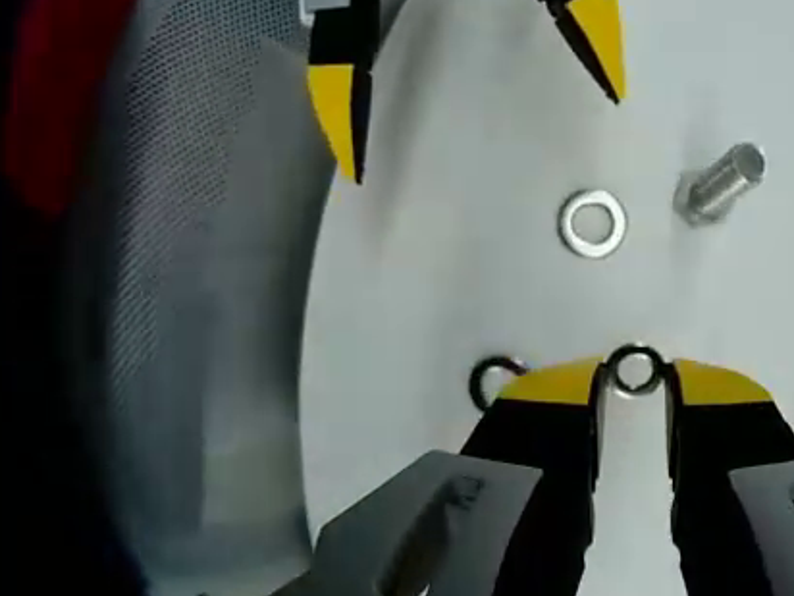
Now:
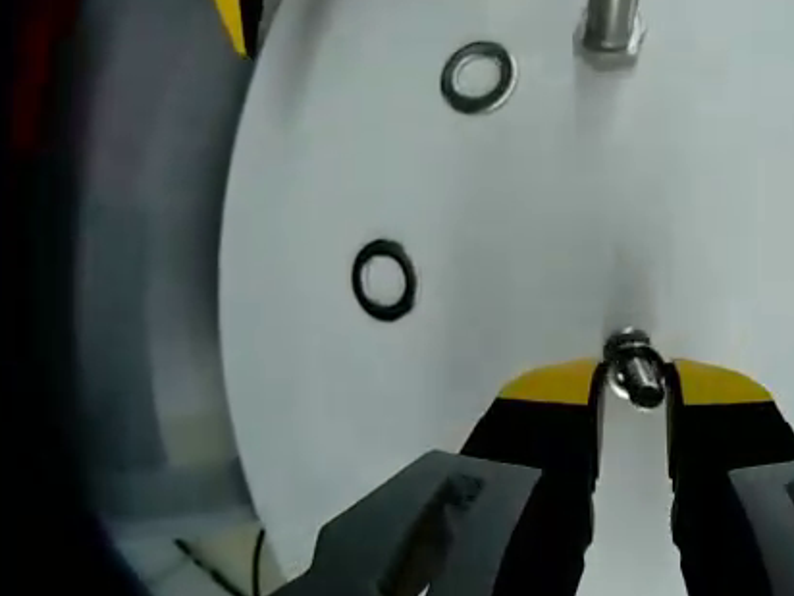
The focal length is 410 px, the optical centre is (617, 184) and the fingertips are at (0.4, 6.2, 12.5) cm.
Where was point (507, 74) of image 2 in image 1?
[617, 225]
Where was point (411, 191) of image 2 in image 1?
[528, 317]
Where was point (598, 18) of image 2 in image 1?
[706, 193]
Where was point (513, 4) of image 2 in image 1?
[620, 155]
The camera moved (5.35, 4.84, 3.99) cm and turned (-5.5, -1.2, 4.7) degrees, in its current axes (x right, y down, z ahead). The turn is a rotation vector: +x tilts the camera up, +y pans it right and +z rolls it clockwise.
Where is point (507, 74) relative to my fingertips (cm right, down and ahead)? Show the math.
Match in image 1: (617, 225)
Lens distortion: small
Corrected for the turn = (617, 225) rotated by (5.5, 1.2, -4.7) degrees = (627, 185)
Parallax in x = 627 - 507 = 120 px
Pixels from centre = 627 - 617 = 10 px
Depth = (focal length × move right - pixels from centre × move ahead) / parallax = (410 × 5.35 - 10 × 3.99) / 120 = (2193.5 - 39.9) / 120 = 2153.6 / 120 = 17.9 cm
Right of the camera ≈ -5.0 cm
Down from the camera ≈ -5.1 cm
Offset = (right, down, depth) - fingertips = (-5.0, -5.1, 17.9) - (0.4, 6.2, 12.5) = (-5.4, -11.3, 5.4) cm
Between the fingers? no
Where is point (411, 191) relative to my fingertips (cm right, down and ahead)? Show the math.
Match in image 1: (528, 317)
Lens distortion: too large to triangulate
Depth ≈ 16.1 cm
Right of the camera ≈ -8.9 cm
Down from the camera ≈ 0.3 cm
Offset = (right, down, depth) - fingertips = (-8.9, 0.3, 16.1) - (0.4, 6.2, 12.5) = (-9.3, -5.9, 3.6) cm
Between the fingers? no
